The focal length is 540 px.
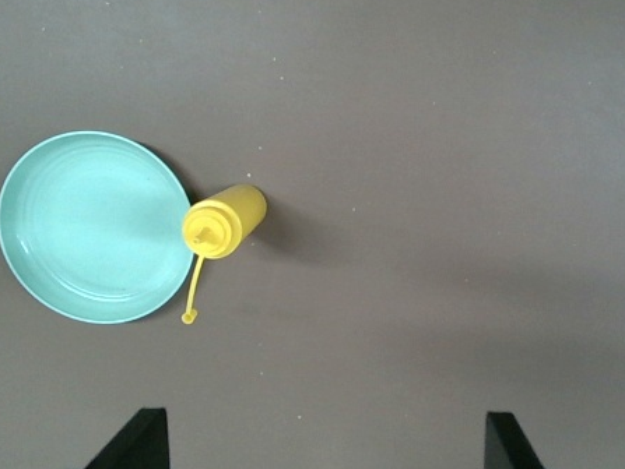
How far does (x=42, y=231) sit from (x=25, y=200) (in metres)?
0.035

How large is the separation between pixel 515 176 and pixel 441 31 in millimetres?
164

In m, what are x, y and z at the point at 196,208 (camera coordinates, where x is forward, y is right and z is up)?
(0.426, -0.088, 0.020)

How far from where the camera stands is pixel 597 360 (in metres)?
0.573

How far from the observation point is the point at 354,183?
556 millimetres

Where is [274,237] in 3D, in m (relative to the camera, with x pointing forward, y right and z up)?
(0.576, -0.038, -0.004)

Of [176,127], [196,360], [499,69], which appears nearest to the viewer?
[499,69]

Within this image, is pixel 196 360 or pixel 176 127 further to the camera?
pixel 196 360

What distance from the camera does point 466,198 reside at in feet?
1.802

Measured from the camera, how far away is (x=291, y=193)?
0.564 meters

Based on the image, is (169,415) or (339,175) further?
(169,415)

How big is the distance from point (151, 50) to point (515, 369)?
0.508 meters

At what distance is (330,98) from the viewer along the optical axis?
541 mm

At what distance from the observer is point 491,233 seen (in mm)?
555

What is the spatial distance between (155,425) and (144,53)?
0.478 m

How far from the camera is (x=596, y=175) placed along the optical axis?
533 millimetres

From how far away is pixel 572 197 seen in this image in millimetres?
540

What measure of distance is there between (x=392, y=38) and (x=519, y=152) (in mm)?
173

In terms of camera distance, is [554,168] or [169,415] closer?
[554,168]

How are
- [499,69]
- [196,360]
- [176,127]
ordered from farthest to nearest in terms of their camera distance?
[196,360]
[176,127]
[499,69]

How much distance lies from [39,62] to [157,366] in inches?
13.29

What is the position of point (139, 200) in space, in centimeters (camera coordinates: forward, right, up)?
(57.5, -17.6, 3.5)

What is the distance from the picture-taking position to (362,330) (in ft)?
1.930
